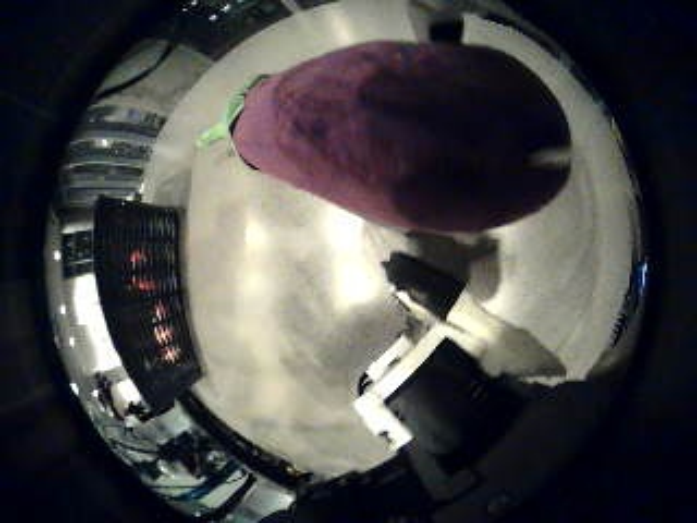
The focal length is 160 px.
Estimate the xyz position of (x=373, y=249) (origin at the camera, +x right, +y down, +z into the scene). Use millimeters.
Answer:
(16, -5, 94)

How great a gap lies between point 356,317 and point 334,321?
0.02 m

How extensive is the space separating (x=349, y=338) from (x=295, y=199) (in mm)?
102

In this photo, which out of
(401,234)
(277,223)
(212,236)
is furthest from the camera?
(212,236)

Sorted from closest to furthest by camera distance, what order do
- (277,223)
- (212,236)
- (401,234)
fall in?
(401,234)
(277,223)
(212,236)

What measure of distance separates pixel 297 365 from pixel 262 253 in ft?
0.31

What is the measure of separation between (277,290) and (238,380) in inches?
6.44

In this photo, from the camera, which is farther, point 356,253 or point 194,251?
point 194,251

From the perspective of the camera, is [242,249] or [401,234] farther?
[242,249]

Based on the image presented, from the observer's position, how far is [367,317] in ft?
0.32

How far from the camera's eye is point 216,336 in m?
0.15

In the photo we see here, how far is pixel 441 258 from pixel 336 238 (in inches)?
2.44

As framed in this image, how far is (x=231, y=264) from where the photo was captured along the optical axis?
13.1 cm

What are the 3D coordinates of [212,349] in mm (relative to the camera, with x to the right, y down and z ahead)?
(-183, 127, 165)

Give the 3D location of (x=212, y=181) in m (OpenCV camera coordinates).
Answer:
(-0.145, -0.083, 0.136)

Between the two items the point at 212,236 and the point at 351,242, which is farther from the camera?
the point at 212,236

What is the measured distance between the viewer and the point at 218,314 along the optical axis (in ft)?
0.48

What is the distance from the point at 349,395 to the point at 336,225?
0.13m

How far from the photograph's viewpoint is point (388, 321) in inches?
3.71

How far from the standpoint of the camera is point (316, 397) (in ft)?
0.39

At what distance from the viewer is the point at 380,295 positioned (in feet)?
0.31

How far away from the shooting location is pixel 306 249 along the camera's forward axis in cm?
10.7

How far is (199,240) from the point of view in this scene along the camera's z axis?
5.87 inches
